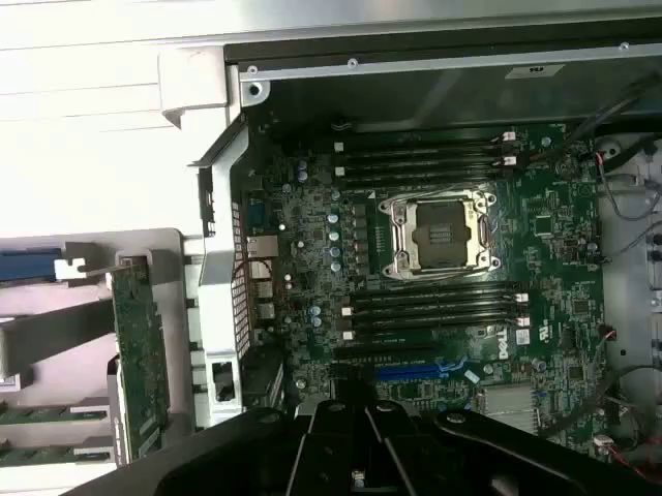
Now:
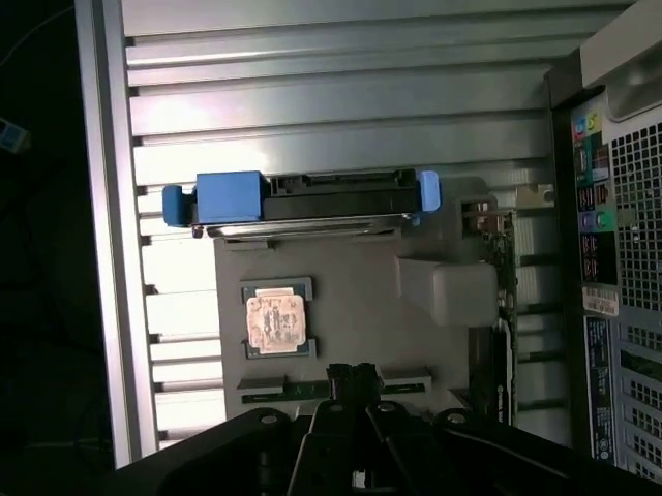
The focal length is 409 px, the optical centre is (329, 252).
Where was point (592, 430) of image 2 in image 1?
hidden
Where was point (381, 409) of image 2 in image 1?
on the gripper
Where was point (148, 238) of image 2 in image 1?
out of view
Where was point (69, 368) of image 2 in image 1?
out of view
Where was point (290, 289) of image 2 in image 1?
out of view
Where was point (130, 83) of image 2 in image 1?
out of view
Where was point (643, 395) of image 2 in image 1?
hidden
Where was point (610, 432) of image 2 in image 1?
hidden
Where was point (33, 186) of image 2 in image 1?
out of view
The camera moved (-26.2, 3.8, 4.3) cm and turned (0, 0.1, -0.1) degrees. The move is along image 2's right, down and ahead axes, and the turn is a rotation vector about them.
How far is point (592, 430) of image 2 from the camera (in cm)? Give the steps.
Match in image 1: hidden, so can't triangulate
Depth by eye ≈ 31.2 cm
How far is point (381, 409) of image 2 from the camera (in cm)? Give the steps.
Match in image 1: it moves with the camera, so can't triangulate
Depth by eye ≈ 11.0 cm
